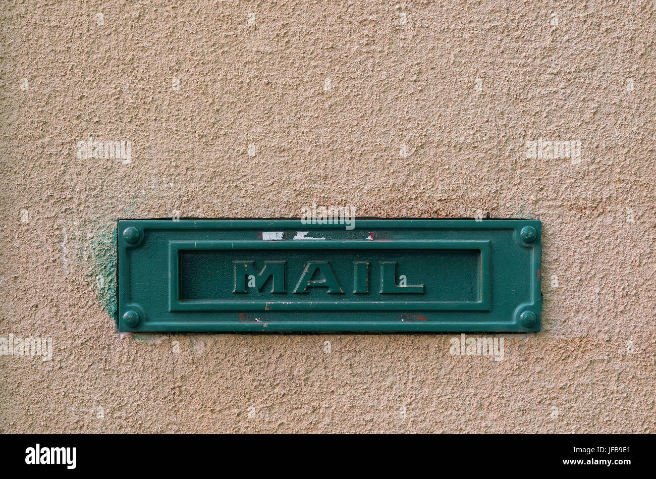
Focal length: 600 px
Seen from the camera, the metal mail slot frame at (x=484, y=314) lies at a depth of 37 cm.
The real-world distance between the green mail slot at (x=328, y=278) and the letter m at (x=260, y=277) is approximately 4 cm.
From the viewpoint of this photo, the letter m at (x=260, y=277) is 37 cm away.
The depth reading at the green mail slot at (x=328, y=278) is 37 cm.
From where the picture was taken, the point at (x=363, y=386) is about 38 cm away.
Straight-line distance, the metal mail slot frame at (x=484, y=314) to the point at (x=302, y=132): 16 cm.
